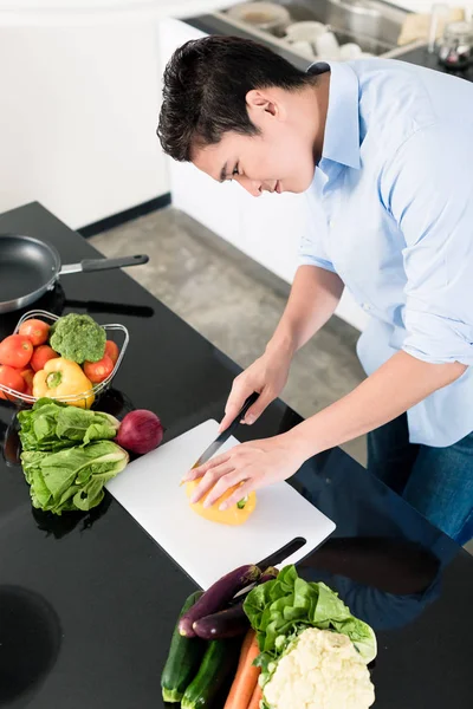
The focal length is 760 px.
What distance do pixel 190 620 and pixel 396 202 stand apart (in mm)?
701

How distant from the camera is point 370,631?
1.05 metres

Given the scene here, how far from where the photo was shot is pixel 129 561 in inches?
49.8

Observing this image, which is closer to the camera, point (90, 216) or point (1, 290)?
point (1, 290)

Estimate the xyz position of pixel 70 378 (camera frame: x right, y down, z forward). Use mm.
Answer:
(-323, 47, 1467)

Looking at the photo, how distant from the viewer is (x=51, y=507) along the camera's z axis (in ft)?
4.27

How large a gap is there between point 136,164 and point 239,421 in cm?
256

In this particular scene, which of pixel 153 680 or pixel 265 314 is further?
pixel 265 314

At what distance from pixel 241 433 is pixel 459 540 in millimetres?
621

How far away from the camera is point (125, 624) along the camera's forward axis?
3.86 ft

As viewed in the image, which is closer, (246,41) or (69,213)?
(246,41)

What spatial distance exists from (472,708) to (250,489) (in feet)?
1.49

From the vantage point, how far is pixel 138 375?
1613mm

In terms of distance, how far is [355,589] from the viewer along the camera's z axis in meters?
1.21

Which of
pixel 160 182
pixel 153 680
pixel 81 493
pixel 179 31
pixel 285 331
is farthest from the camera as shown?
pixel 160 182

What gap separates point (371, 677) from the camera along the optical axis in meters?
1.10

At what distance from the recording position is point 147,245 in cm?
372

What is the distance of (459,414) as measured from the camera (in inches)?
60.7

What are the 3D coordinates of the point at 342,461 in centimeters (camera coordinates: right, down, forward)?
(20, 20, 141)

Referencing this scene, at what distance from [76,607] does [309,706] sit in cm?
43

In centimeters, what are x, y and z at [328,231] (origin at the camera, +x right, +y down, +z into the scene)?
(17, -23, 142)

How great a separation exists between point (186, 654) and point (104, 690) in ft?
0.44

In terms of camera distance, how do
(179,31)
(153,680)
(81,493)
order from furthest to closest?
(179,31), (81,493), (153,680)
